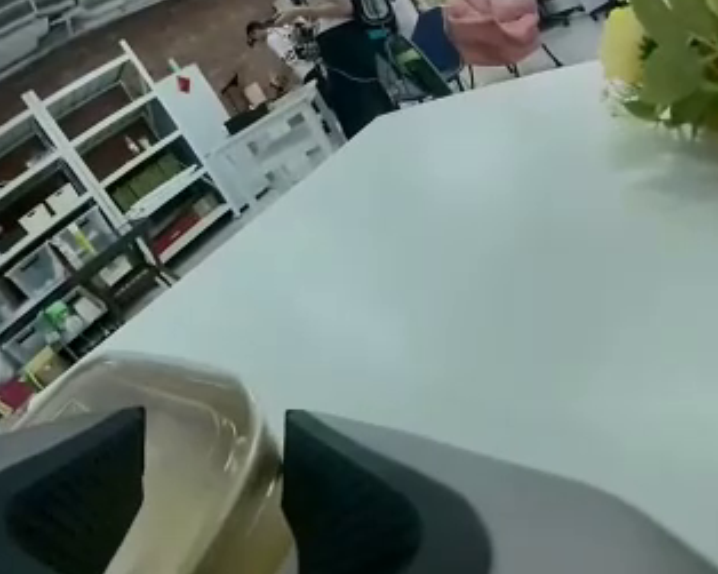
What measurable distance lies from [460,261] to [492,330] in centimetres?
5.6

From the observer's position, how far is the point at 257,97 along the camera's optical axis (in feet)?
11.875

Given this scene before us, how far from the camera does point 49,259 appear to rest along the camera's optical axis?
1.885m

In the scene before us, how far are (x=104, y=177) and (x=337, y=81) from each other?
2382mm

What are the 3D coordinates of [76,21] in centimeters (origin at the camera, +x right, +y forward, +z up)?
(-244.1, 196.2, 257.7)

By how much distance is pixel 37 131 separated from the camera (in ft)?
6.252

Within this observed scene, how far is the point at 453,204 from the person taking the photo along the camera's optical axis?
0.848 feet

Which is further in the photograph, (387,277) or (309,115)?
(309,115)

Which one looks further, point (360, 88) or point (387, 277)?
point (360, 88)

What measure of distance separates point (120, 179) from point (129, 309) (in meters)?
1.210

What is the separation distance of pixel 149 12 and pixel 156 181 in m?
2.078

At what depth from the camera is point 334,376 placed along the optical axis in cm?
18.3

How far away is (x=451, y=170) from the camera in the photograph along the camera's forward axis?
0.296 m

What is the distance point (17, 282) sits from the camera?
1.717 m

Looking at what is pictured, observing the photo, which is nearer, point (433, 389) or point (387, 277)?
point (433, 389)

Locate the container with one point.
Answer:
(177,547)

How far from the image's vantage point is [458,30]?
2.285 meters

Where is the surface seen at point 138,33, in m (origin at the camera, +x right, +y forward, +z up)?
(-2.101, 2.560, 2.724)
